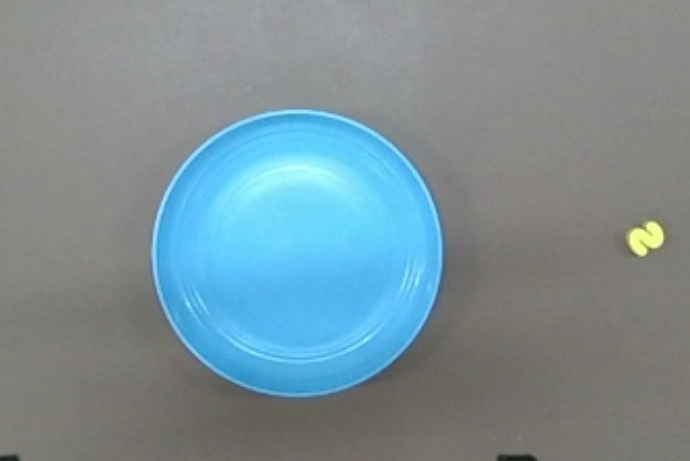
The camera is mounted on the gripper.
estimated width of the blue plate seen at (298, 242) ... 196mm
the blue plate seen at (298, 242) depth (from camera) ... 563mm
